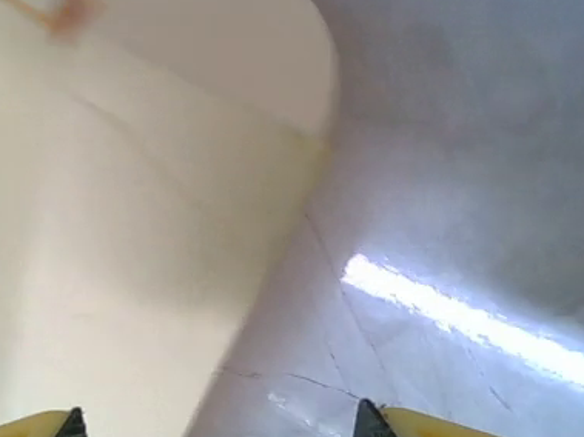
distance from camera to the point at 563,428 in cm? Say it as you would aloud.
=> eleven centimetres
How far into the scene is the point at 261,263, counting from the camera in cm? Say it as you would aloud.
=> ten centimetres
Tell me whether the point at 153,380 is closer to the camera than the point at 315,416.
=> yes
